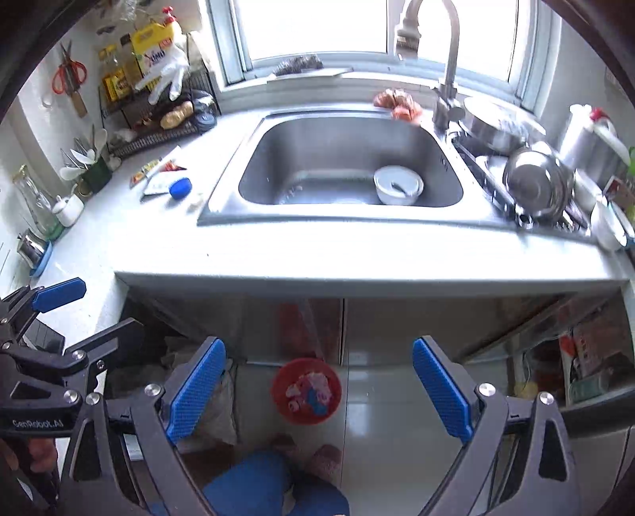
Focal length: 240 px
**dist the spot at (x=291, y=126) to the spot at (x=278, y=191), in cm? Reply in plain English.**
Roughly 17.0 cm.

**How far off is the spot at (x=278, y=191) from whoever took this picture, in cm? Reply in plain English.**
About 57.4 cm from the camera.

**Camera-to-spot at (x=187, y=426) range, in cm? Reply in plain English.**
6.2 cm or so.

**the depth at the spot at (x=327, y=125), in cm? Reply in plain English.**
51.3 cm or so.

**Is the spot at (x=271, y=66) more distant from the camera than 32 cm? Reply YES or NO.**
YES

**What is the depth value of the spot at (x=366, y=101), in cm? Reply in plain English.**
Close to 52.6 cm.

